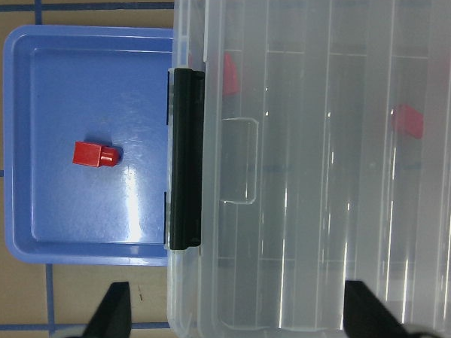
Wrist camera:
How far is the clip near column 187, row 158 from the end effector fingertips?
(A) 36.8 cm
(B) 129.6 cm
(C) 19.6 cm
(D) 69.0 cm
(C) 19.6 cm
How far is the red block near column 93, row 154 from the end effector fingertips?
(A) 69.0 cm
(B) 125.8 cm
(C) 37.8 cm
(C) 37.8 cm
